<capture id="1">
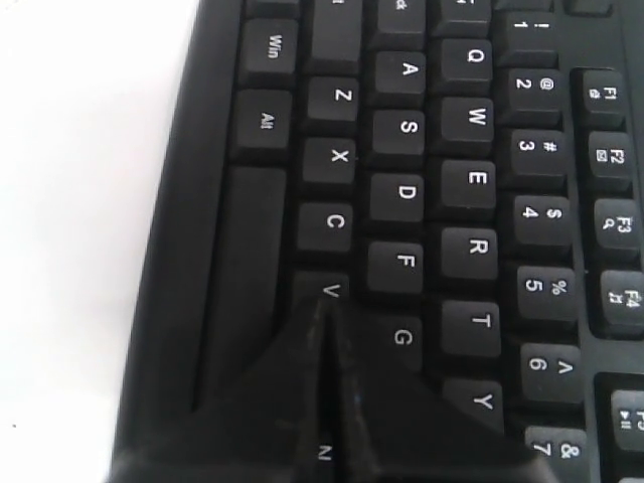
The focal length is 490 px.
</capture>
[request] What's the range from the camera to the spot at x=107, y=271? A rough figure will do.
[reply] Approximately 149 mm.
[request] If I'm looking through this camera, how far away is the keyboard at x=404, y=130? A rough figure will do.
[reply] Approximately 140 mm.
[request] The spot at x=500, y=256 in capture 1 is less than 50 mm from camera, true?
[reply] No.
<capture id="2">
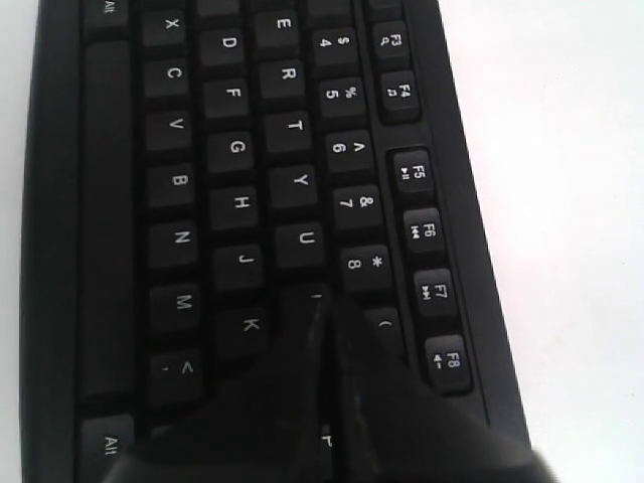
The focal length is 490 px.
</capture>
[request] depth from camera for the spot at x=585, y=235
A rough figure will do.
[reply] Approximately 174 mm.
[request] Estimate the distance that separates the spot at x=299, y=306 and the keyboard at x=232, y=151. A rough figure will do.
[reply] Approximately 54 mm.
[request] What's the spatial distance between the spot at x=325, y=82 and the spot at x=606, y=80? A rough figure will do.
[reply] Approximately 108 mm.
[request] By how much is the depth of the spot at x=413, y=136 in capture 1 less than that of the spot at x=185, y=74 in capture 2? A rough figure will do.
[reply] 27 mm.
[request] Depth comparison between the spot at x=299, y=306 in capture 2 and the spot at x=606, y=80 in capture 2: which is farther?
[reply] The spot at x=606, y=80 in capture 2.
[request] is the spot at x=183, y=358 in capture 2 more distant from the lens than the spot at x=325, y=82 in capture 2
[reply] No.
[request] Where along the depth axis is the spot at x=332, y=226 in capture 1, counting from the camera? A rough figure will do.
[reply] Approximately 133 mm.
